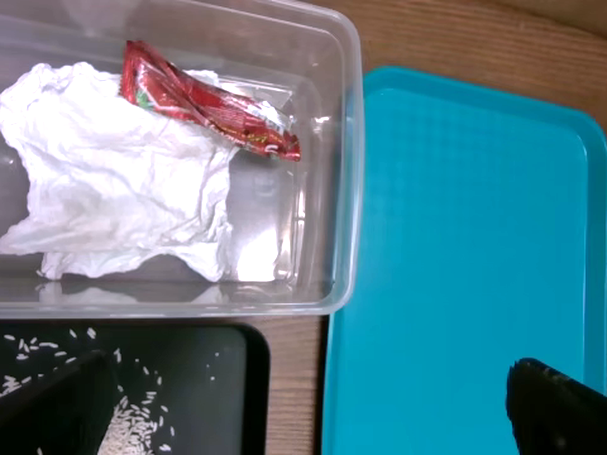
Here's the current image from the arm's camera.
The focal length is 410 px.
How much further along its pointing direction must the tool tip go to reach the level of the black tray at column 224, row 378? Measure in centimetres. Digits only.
16.1
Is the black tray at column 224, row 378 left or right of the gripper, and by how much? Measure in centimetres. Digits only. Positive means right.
-6.8
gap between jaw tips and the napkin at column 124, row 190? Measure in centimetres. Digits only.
22.8
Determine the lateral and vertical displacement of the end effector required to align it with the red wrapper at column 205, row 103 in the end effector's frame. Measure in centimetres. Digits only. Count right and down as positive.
-7.7, -2.4
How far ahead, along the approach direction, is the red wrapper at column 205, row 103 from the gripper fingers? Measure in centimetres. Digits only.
23.2
